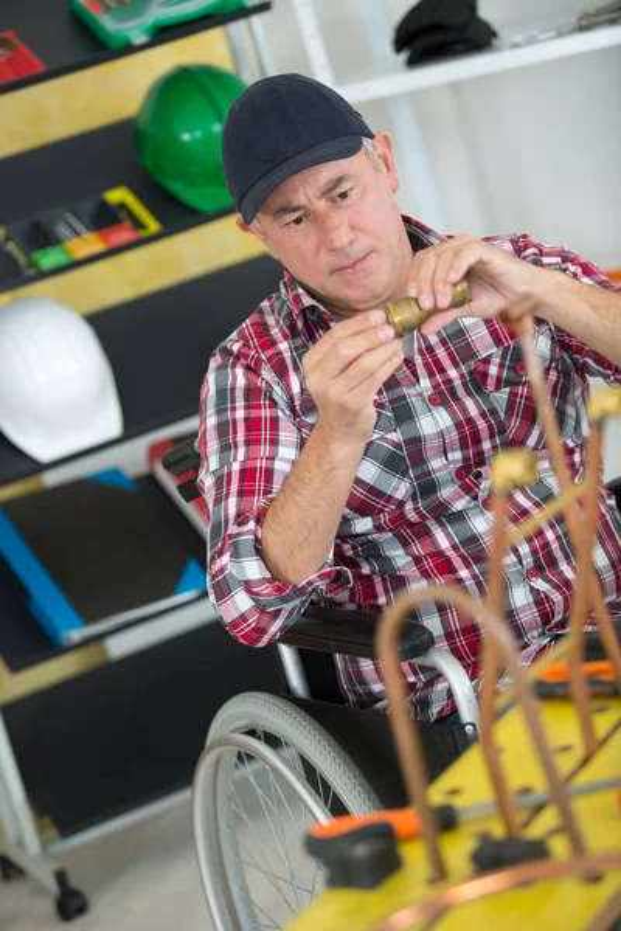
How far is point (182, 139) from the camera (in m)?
2.869
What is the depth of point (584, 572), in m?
1.555
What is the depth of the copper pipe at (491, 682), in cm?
147.7
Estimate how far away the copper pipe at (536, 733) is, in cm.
133.2
